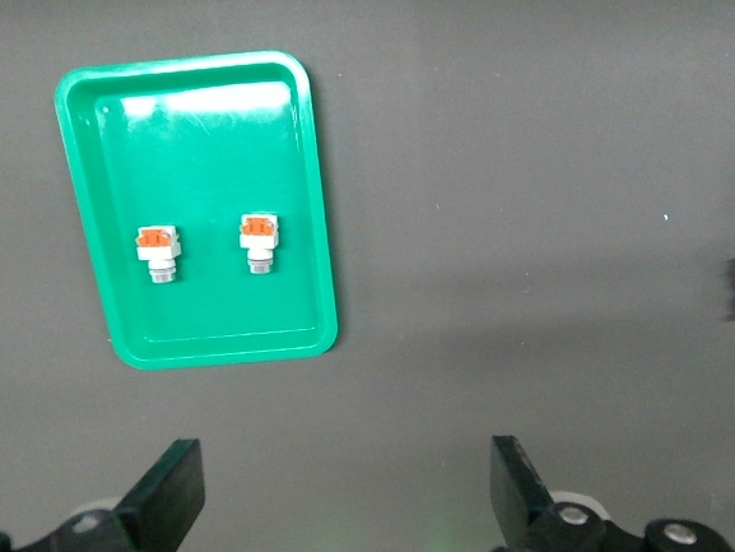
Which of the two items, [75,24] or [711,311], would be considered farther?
[711,311]

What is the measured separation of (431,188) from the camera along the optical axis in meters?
0.554

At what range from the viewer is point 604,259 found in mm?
568

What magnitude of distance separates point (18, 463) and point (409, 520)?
1.714 ft

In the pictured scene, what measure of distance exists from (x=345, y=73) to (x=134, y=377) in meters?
0.445

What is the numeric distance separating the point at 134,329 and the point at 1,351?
6.99 inches

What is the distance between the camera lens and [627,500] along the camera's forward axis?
64.6cm

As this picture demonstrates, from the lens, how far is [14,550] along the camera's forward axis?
0.105 meters

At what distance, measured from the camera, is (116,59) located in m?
0.529

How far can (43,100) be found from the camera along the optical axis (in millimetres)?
541

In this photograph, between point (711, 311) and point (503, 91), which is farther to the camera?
point (711, 311)

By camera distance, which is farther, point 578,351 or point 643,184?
point 578,351

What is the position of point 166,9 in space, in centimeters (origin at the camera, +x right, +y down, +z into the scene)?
(-20.8, -27.6, 51.6)

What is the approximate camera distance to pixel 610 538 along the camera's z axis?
10.0cm

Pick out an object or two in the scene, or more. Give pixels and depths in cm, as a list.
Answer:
- green tray (223, 348): 58.7 cm

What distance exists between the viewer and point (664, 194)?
549 millimetres

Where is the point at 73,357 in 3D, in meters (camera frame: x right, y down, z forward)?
(-0.364, 0.101, 0.614)

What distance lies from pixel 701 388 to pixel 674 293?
13.5 centimetres
